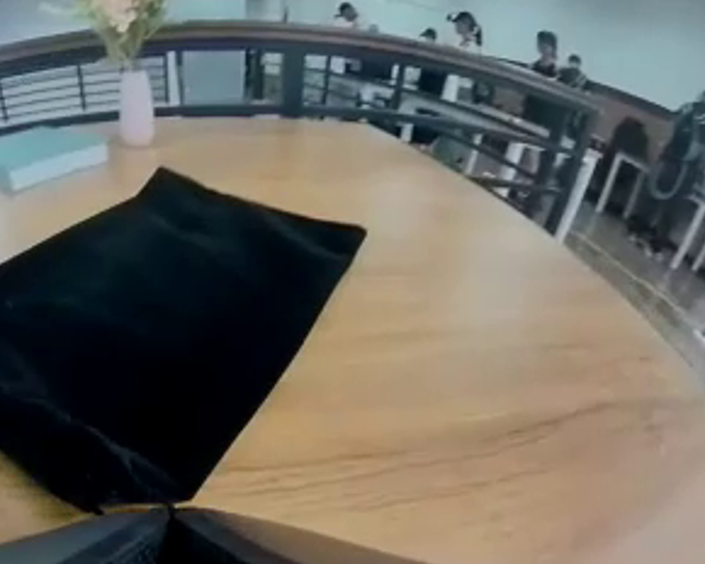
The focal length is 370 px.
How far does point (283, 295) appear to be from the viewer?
0.250 meters

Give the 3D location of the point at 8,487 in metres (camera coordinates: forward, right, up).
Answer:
(0.091, -0.135, -0.088)

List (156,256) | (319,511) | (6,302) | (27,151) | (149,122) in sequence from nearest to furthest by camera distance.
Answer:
(319,511) < (6,302) < (156,256) < (27,151) < (149,122)

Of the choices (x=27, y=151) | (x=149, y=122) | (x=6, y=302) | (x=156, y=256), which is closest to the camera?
(x=6, y=302)

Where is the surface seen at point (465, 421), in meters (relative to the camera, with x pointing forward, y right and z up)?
(0.209, 0.066, -0.074)

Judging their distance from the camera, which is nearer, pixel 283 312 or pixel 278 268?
pixel 283 312

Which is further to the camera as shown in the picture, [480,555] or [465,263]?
[465,263]

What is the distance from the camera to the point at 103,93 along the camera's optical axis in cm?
396.0

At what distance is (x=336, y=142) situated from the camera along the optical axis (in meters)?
0.723

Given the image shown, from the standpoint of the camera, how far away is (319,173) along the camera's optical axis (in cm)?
52.6

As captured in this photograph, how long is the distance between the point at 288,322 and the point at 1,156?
0.491m

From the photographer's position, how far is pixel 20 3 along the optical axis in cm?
292.7

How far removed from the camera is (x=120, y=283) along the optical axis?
21.8cm

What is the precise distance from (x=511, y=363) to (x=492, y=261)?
6.17 inches

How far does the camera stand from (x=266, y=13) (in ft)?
16.013

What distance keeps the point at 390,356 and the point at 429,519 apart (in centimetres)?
10.1

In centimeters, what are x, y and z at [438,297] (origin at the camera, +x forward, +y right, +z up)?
(31.1, 6.8, -1.2)

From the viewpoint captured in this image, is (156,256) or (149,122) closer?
(156,256)

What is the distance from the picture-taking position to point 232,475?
14.0cm

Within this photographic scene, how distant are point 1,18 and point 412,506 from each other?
20.112ft

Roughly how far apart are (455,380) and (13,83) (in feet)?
19.326

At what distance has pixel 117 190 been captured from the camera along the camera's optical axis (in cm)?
36.6

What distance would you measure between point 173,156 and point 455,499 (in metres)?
0.540
